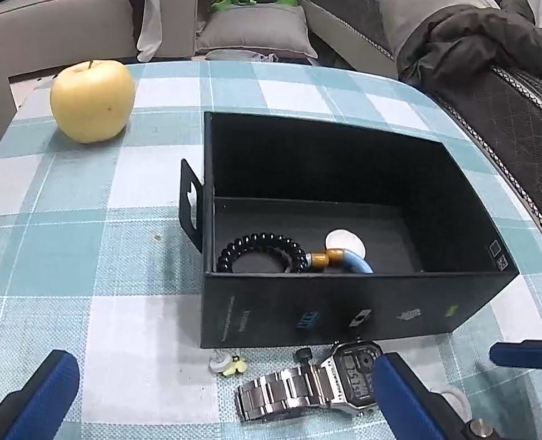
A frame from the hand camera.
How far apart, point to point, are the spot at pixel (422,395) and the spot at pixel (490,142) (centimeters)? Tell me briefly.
Approximately 78.7 cm.
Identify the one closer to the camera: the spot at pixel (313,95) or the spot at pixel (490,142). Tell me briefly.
I'd say the spot at pixel (313,95).
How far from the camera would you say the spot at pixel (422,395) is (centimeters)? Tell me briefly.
The spot at pixel (422,395) sits about 8.0 cm away.
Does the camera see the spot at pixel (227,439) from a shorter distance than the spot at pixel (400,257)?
Yes.
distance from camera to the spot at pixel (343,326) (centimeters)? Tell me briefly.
Roughly 16.8 cm.
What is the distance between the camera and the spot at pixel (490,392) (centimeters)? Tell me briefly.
18.0 cm from the camera.
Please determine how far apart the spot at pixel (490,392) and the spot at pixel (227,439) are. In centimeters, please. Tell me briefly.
approx 18.1 cm
